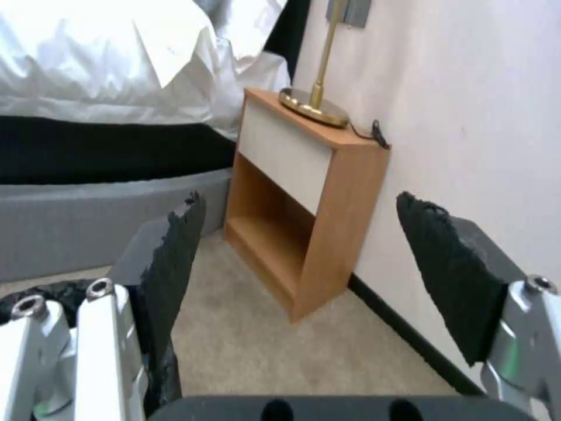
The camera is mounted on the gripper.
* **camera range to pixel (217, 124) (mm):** 955
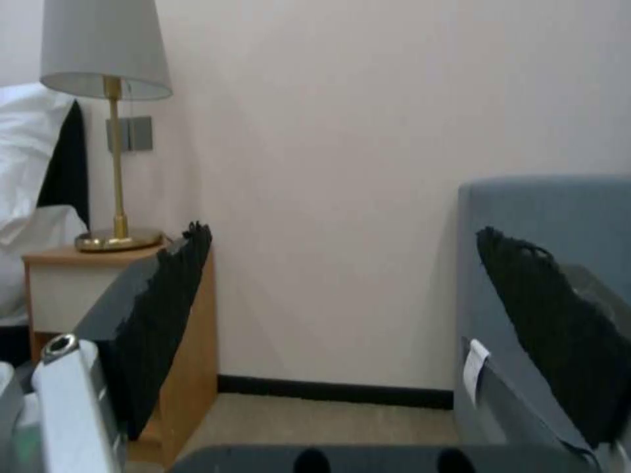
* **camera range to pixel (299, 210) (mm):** 1119
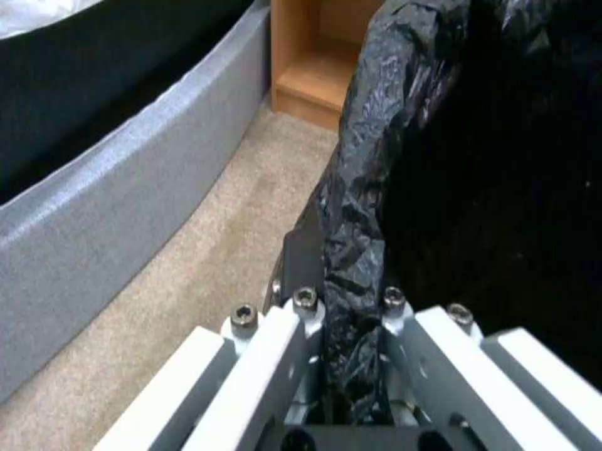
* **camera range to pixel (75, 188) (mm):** 406
